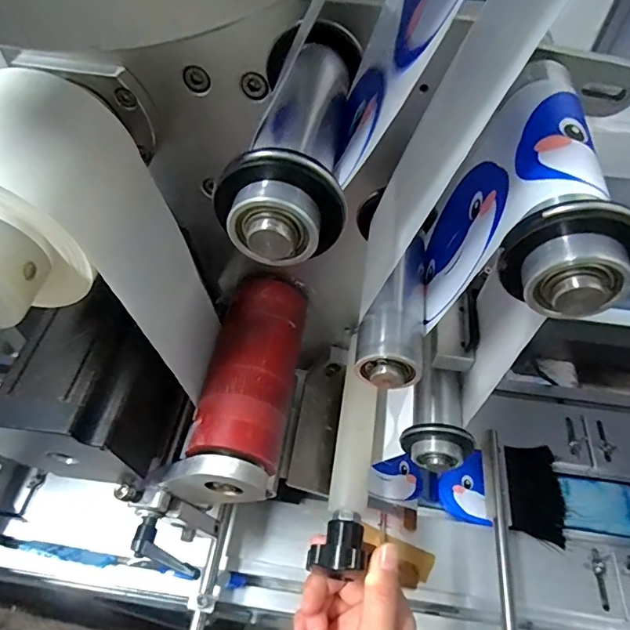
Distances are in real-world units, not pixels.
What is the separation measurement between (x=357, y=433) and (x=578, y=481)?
269mm

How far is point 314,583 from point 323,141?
27.3cm

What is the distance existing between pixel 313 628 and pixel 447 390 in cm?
17.1

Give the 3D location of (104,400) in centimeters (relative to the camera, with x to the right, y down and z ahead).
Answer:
(-11.7, 4.7, 27.1)

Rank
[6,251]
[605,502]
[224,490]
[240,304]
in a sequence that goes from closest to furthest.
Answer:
1. [6,251]
2. [224,490]
3. [240,304]
4. [605,502]

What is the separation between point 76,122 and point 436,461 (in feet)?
0.830

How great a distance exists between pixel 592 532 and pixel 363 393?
0.276m

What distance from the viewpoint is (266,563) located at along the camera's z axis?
42.7 centimetres

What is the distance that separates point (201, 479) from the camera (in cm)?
29.3

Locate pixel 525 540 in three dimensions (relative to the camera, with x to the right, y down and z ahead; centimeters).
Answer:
(19.1, 20.4, 44.1)

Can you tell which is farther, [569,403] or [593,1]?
[593,1]

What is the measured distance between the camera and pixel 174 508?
1.110 feet

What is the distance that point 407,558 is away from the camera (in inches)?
16.65

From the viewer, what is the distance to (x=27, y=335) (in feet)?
0.942

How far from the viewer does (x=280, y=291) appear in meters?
0.360

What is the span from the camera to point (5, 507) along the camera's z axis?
440mm

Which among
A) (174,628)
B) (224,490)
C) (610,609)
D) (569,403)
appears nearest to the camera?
(224,490)

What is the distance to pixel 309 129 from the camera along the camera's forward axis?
17.7 centimetres

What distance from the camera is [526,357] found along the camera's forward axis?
66.5 centimetres

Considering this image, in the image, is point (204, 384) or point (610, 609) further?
point (610, 609)

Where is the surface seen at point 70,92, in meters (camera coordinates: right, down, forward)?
(-0.105, -0.095, 0.208)

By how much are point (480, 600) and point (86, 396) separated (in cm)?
36.1

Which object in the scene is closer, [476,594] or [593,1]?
[476,594]
